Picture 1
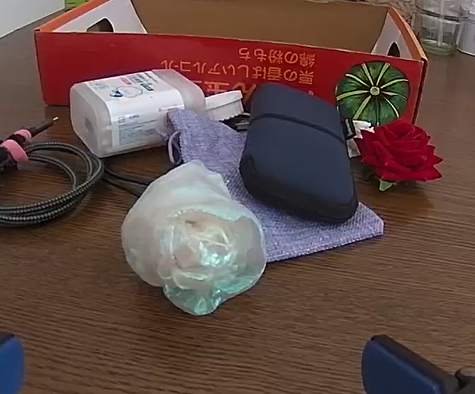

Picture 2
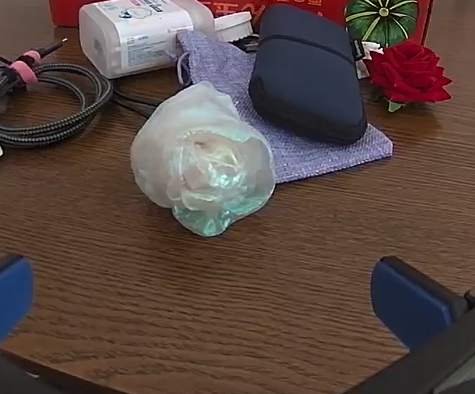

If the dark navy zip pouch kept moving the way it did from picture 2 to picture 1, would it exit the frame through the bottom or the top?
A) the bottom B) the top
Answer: A)
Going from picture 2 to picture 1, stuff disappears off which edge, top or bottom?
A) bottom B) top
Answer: A)
